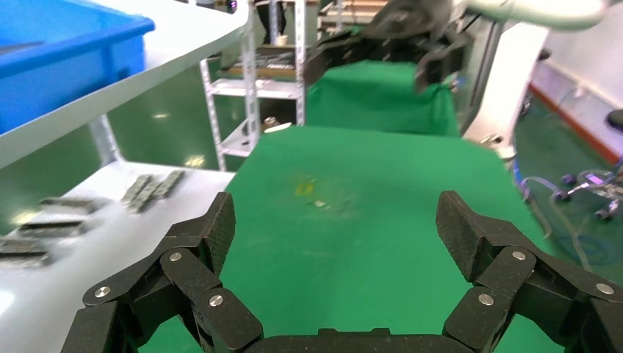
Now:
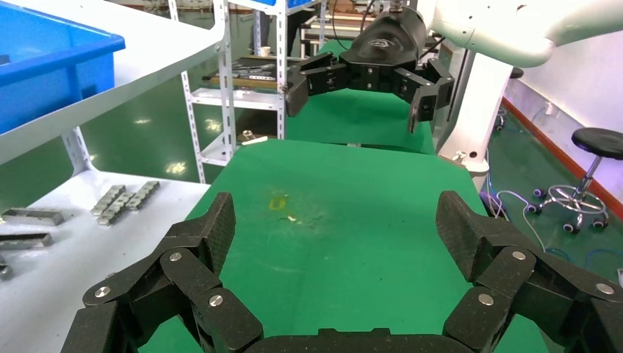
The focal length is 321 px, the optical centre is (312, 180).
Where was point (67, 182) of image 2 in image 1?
[96, 173]
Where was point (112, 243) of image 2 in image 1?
[142, 231]
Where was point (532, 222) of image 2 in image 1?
[561, 209]
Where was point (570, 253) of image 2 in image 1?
[603, 241]
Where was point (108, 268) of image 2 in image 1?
[139, 254]
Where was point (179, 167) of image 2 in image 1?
[201, 158]
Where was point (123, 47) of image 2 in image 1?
[153, 28]
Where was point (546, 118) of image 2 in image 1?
[576, 101]
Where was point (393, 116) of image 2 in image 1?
[415, 101]
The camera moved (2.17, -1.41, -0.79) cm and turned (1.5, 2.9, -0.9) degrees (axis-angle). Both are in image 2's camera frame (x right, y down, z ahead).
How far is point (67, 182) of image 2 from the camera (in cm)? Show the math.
In image 1: (96, 173)
Lens distortion: small
Without the rotation = (96, 173) rotated by (-1.5, -2.9, 0.9) degrees = (72, 178)
Parallax in x = 72 − 67 = 5 px, too small to triangulate
Estimated depth ≈ 90.1 cm
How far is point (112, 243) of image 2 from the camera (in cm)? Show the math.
In image 1: (142, 231)
Lens distortion: small
Without the rotation = (142, 231) rotated by (-1.5, -2.9, 0.9) degrees = (119, 238)
Parallax in x = 119 − 112 = 7 px, too small to triangulate
Estimated depth ≈ 71.8 cm
